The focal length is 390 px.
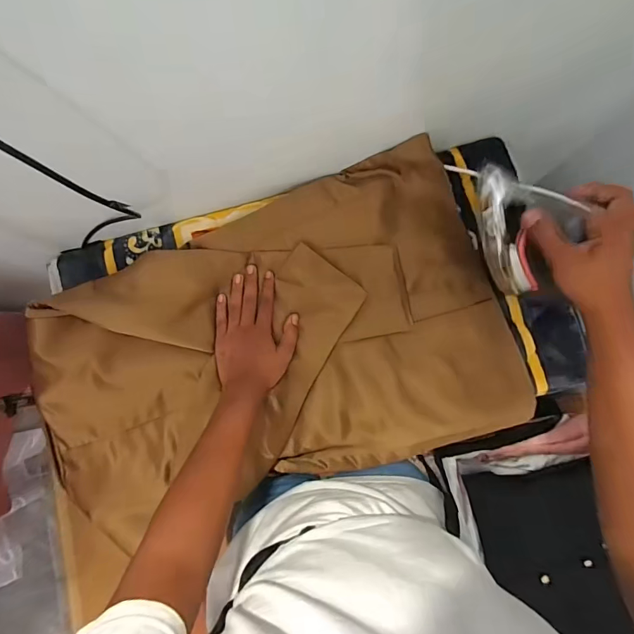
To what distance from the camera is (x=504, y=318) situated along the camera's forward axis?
61.8 cm

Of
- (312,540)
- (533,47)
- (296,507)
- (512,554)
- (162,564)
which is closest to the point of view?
(162,564)

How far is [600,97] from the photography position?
25.27 inches

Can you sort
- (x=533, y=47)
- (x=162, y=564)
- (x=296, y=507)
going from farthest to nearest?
(x=533, y=47)
(x=296, y=507)
(x=162, y=564)

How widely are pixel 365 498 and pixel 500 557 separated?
580 mm

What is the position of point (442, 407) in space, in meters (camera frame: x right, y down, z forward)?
(0.187, 0.134, 0.616)

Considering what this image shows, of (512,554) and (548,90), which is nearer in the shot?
(548,90)

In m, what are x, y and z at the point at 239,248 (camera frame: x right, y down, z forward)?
(-0.128, -0.113, 0.627)

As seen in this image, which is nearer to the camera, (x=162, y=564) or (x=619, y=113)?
(x=162, y=564)

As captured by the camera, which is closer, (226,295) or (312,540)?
(312,540)

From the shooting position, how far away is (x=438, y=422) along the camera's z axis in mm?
630

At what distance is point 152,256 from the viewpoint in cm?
62.5

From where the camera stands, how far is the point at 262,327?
23.86 inches

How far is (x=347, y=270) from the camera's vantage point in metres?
0.63

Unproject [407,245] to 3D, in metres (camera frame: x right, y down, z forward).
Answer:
(0.143, -0.118, 0.638)

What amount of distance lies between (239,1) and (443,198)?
15.19 inches

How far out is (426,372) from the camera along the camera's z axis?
606 millimetres

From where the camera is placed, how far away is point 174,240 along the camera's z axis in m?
0.64

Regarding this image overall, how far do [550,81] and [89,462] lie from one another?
1.00 meters

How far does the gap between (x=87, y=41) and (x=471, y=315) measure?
0.60m

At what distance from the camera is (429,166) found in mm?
604

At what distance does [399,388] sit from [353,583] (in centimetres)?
31.5

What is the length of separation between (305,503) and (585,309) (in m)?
0.40
